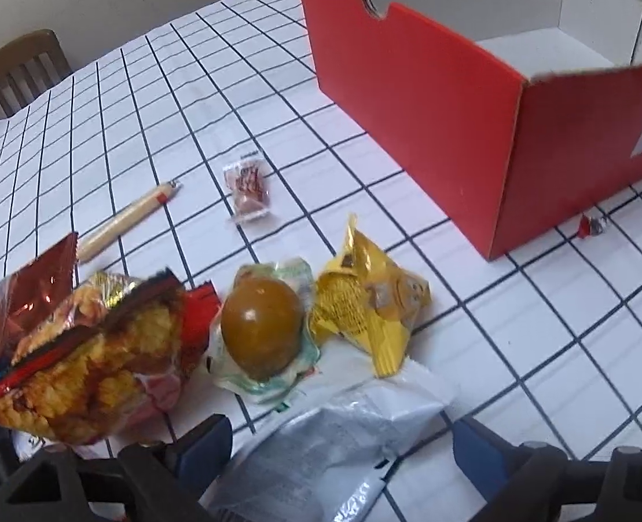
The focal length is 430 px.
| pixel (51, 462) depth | 72 millimetres |
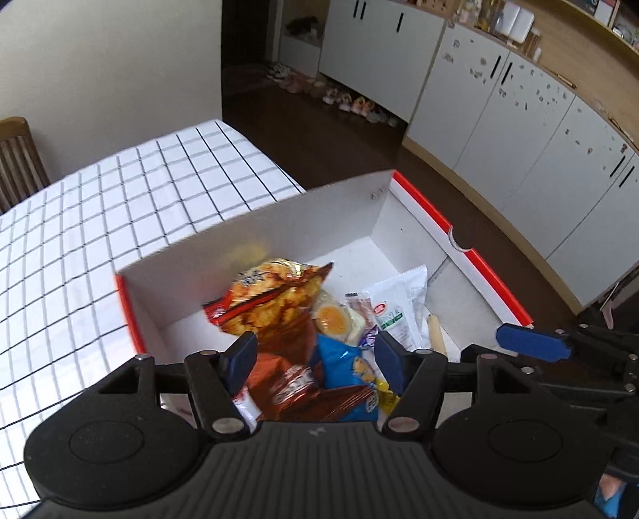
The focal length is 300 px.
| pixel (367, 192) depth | 289 millimetres |
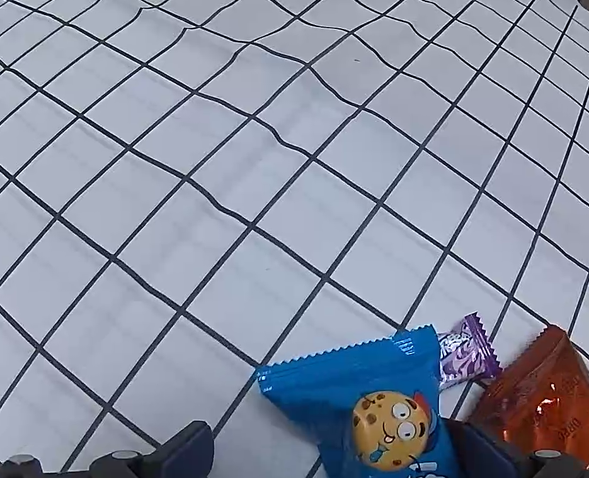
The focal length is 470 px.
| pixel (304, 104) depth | 231 millimetres |
